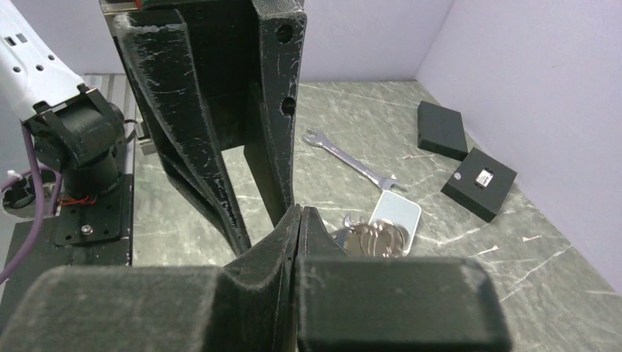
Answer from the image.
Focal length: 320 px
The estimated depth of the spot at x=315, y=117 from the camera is 677 millimetres.
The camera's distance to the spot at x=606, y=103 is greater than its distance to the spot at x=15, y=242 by 130 millimetres.
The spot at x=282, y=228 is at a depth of 112 millimetres.
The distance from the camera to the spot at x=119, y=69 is 647 millimetres.
